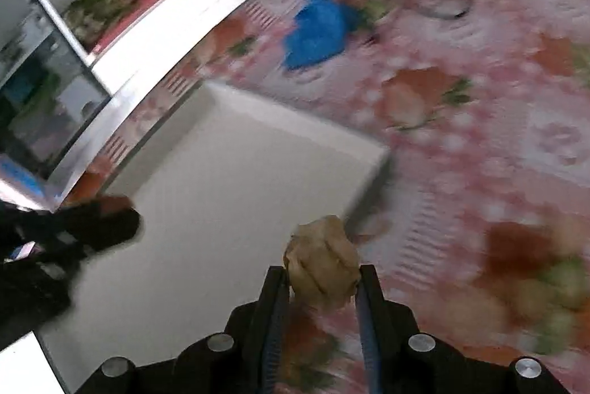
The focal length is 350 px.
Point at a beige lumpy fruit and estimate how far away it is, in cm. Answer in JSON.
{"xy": [319, 257], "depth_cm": 12.0}
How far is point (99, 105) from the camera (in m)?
1.35
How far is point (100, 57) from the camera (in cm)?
124.0
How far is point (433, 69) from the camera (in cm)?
30.4
